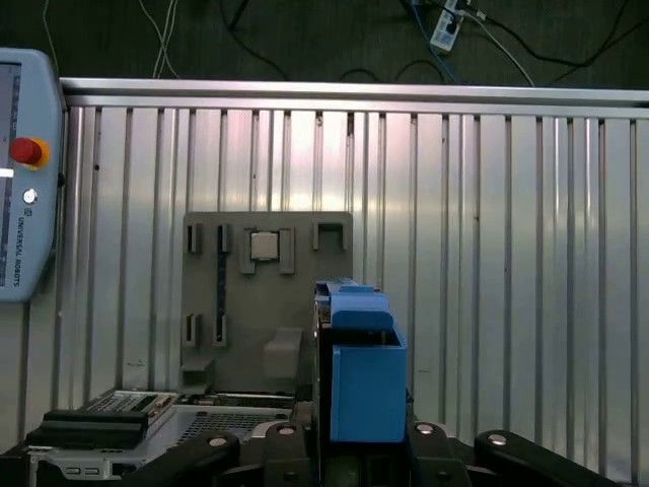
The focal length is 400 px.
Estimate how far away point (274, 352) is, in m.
0.350
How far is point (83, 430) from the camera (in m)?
0.346
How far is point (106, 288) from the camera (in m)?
0.498
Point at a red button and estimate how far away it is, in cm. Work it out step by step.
Pixel: (24, 151)
Edge pixels: (25, 138), (25, 163)
Size in pixels = 163 - 138 = 25 px
True size: about 2.8 cm
Distance = focal length * true size / size in pixels = 400 * 2.8 / 25 = 44.8 cm
